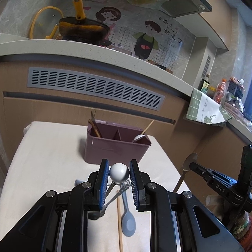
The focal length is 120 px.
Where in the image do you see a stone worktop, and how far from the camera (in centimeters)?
(98, 52), 33.7 centimeters

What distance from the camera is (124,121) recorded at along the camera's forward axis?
1.786ft

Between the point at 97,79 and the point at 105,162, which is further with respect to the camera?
the point at 97,79

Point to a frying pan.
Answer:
(83, 29)

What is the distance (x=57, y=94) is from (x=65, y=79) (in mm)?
65

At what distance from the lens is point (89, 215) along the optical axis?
0.199 m

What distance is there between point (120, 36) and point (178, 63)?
64.2cm

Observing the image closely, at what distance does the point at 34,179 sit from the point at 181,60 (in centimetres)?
142.3

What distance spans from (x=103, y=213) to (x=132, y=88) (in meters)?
0.443

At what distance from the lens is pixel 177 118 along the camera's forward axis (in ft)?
2.076

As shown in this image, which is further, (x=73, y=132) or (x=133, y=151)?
(x=73, y=132)

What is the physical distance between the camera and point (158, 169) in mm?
415

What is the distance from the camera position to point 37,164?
25.1 cm

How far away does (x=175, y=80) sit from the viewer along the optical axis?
1.558 ft

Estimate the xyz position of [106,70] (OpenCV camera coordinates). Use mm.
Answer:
(-69, -205, 404)

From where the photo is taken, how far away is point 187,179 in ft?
2.896

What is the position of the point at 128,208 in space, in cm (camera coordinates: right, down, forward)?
(1.0, 20.6, 24.8)

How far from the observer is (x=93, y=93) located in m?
0.435

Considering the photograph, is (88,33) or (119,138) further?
(88,33)
